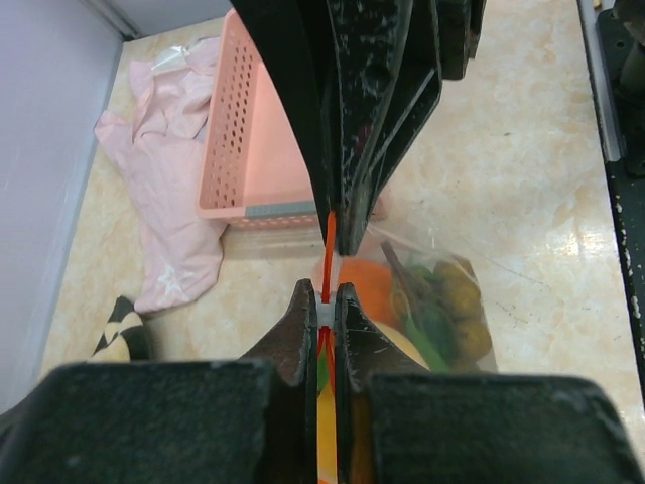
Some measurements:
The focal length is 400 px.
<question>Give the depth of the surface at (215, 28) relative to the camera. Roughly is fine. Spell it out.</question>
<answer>six hundred forty-two millimetres</answer>
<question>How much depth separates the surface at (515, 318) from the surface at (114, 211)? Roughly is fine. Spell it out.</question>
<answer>two hundred fifteen millimetres</answer>
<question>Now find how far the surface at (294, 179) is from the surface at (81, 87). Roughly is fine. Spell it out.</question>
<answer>four hundred fifty-five millimetres</answer>
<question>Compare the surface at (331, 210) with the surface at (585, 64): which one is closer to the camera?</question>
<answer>the surface at (331, 210)</answer>
